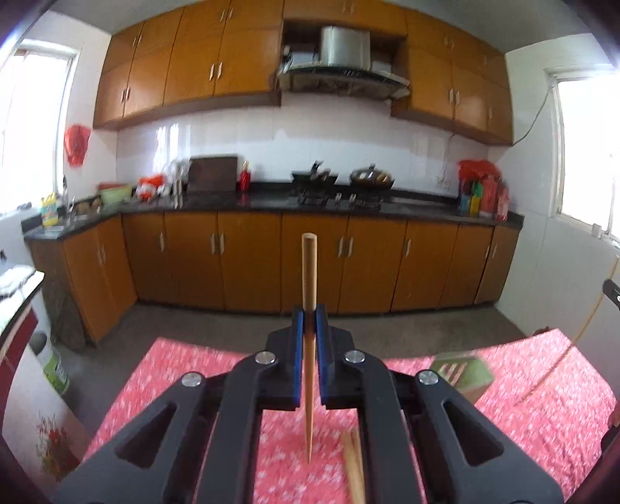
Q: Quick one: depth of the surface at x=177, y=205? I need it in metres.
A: 1.34
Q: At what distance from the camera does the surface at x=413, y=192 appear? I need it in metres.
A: 1.87
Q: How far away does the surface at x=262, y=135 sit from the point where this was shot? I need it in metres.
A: 1.68
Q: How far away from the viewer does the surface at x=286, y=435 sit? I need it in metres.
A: 0.29
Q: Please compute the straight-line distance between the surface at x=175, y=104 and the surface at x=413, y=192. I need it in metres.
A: 2.01
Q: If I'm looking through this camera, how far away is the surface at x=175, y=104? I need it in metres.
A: 1.24
